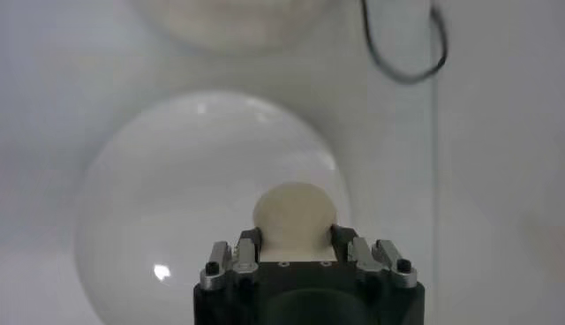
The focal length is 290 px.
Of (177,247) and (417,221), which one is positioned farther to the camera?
(417,221)

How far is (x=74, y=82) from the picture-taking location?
1.085ft

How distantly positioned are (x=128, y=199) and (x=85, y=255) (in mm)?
71

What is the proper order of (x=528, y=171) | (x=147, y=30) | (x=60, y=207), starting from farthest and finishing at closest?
(x=528, y=171) > (x=147, y=30) > (x=60, y=207)

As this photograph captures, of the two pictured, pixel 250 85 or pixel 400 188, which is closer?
pixel 250 85

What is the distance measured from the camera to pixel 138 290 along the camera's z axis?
0.33 metres

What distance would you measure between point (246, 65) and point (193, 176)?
0.16 meters

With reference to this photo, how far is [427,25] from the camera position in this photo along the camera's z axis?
0.44 meters

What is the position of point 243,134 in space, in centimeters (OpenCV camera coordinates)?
(-5.1, -4.1, 35.9)

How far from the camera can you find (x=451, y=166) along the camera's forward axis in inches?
17.14

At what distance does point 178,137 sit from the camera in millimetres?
340

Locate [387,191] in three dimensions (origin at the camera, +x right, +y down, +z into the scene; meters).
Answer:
(0.146, 0.033, 0.414)

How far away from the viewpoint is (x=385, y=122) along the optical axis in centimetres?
41.8

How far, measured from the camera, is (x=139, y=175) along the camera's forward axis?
33.1 centimetres

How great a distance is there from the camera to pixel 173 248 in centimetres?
34.1

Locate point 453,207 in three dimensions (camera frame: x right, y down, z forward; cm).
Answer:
(25.1, 5.8, 43.1)

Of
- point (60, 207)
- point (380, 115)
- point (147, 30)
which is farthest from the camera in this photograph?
point (380, 115)

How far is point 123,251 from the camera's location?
325 millimetres

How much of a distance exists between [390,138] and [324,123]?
0.337 feet

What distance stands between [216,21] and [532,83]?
512mm

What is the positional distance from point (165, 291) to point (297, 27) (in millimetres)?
372

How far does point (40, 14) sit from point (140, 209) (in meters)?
0.25

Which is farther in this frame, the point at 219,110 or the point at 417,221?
the point at 417,221
